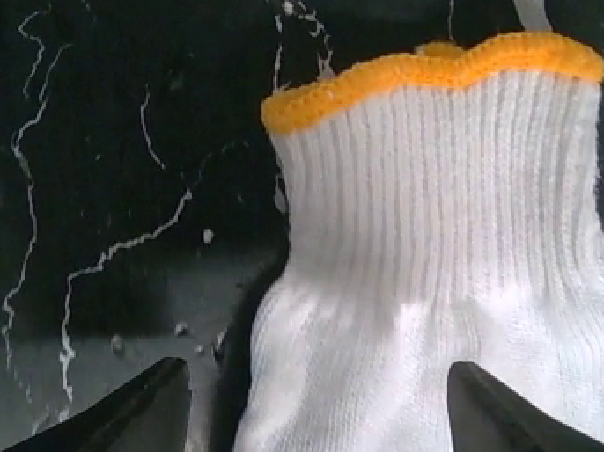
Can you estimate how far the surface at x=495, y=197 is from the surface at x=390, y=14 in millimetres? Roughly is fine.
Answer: 47 millimetres
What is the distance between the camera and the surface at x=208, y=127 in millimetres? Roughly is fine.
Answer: 151 millimetres
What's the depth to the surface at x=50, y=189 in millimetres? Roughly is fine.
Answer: 146 millimetres
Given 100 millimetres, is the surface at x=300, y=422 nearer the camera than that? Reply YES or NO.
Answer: NO
